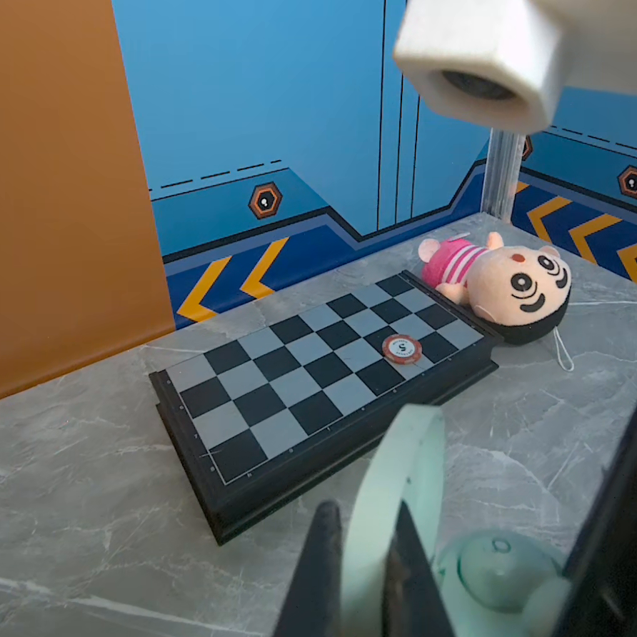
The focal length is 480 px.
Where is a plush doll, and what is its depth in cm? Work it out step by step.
Pixel: (510, 284)
Edge pixels: (423, 267), (568, 304)
Size in pixels = sqrt((568 - 423)^2 + (304 - 267)^2) = 150 px
True size ≈ 17.2 cm
Distance = focal length * true size / size in pixels = 480 * 17.2 / 150 = 55.0 cm
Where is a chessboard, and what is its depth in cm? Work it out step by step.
Pixel: (276, 406)
Edge pixels: (181, 460), (484, 325)
Size in pixels = sqrt((484 - 181)^2 + (460 - 325)^2) = 332 px
True size ≈ 31.8 cm
Distance = focal length * true size / size in pixels = 480 * 31.8 / 332 = 46.0 cm
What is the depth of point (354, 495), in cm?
39.3
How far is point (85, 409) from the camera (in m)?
0.460
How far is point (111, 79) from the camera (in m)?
0.450
